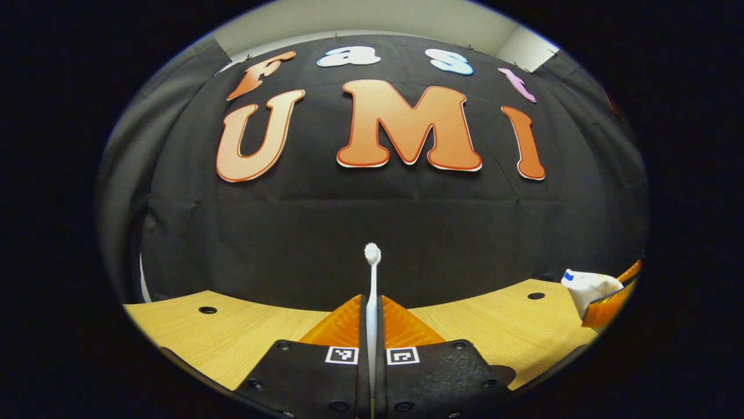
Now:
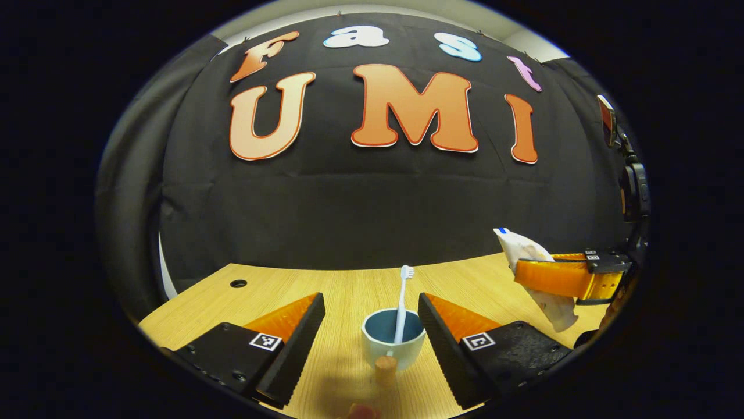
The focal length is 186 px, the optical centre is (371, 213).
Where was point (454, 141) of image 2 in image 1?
[454, 159]
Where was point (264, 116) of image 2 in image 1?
[251, 134]
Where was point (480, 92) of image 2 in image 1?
[476, 105]
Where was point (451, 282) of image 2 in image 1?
[461, 322]
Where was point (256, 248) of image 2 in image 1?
[233, 277]
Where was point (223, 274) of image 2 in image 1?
[195, 299]
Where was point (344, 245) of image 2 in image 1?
[329, 283]
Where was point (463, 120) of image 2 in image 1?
[462, 135]
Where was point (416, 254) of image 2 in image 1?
[415, 292]
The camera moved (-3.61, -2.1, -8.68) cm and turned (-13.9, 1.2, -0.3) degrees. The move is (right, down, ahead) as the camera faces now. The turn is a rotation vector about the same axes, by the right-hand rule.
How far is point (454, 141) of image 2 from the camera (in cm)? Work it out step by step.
Same point in image 1: (454, 159)
Lens distortion: too large to triangulate
Depth by eye ≈ 47.8 cm
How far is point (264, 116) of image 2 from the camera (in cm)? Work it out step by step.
Same point in image 1: (251, 134)
Lens distortion: too large to triangulate
Depth by eye ≈ 42.4 cm
